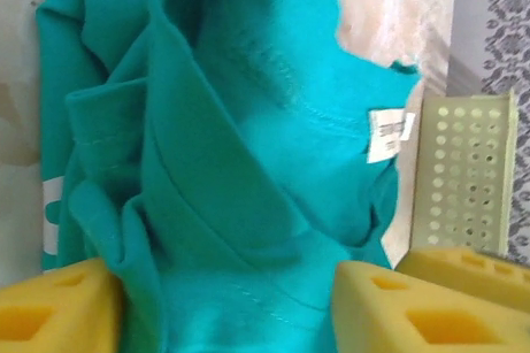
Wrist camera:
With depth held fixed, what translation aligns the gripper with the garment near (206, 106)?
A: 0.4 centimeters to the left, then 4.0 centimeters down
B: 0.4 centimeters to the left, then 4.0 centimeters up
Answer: B: 0.4 centimeters to the left, then 4.0 centimeters up
